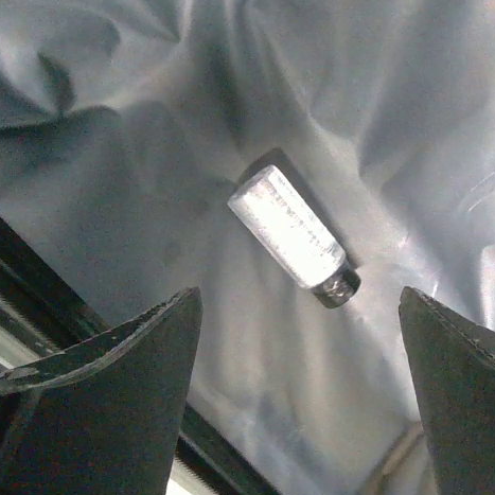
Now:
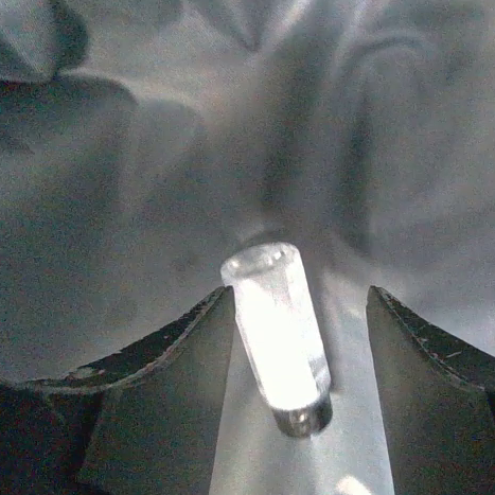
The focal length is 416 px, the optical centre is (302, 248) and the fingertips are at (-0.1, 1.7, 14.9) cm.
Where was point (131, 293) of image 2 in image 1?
[172, 238]
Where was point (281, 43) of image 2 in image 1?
[190, 25]
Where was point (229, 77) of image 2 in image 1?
[169, 67]
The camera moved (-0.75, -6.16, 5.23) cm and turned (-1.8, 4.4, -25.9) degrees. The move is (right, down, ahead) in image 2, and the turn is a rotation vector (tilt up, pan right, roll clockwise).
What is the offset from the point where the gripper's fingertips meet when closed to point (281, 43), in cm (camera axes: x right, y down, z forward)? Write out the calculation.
Match in image 1: (190, 25)
Lens distortion: small
Corrected for the turn = (190, 25) rotated by (1.8, -4.4, 25.9) degrees = (270, -30)
Shift in y = -30 - 43 = -73 px
Pixels from centre = -30 - 248 = -278 px
Depth = (focal length * move down - pixels from centre * move ahead) / shift = (416 * (-6.16) - (-278) * 5.23) / (-73) = (-2562.56 - (-1453.94)) / (-73) = -1108.62 / (-73) = 15.2 cm
Right of the camera = (x - centre x) * depth / focal length = (281 - 302) * 15.2 / 416 = -0.8 cm
Down from the camera = (y - centre y) * depth / focal length = (43 - 248) * 15.2 / 416 = -7.5 cm
Offset = (right, down, depth) - fingertips = (-0.8, -7.5, 15.2) - (-0.1, 1.7, 14.9) = (-0.7, -9.2, 0.3) cm
Would the fingertips close on that exact spot? no
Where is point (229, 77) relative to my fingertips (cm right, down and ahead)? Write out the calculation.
Match in image 1: (169, 67)
Lens distortion: small
Corrected for the turn = (169, 67) rotated by (1.8, -4.4, 25.9) degrees = (232, -1)
Shift in y = -1 - 77 = -78 px
Pixels from centre = -1 - 248 = -249 px
Depth = (focal length * move down - pixels from centre * move ahead) / shift = (416 * (-6.16) - (-249) * 5.23) / (-78) = (-2562.56 - (-1302.27)) / (-78) = -1260.29 / (-78) = 16.2 cm
Right of the camera = (x - centre x) * depth / focal length = (229 - 302) * 16.2 / 416 = -2.8 cm
Down from the camera = (y - centre y) * depth / focal length = (77 - 248) * 16.2 / 416 = -6.7 cm
Offset = (right, down, depth) - fingertips = (-2.8, -6.7, 16.2) - (-0.1, 1.7, 14.9) = (-2.7, -8.4, 1.3) cm
Would the fingertips close on that exact spot? no
